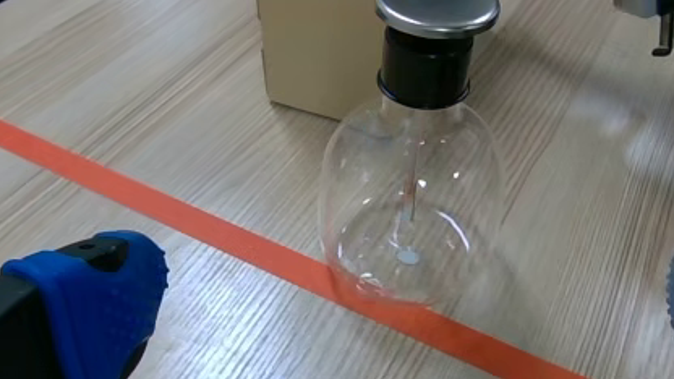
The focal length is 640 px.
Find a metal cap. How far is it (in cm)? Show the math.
Pixel: (430, 5)
Edge pixels: (378, 4), (498, 4)
Span in the image = 498 - 378 = 120 px
Real span ≈ 4.7 cm
Depth = focal length * real span / span in the image = 640 * 4.7 / 120 = 25.1 cm
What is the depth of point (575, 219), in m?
0.376
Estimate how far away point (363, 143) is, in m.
0.293
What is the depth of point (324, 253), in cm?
33.4
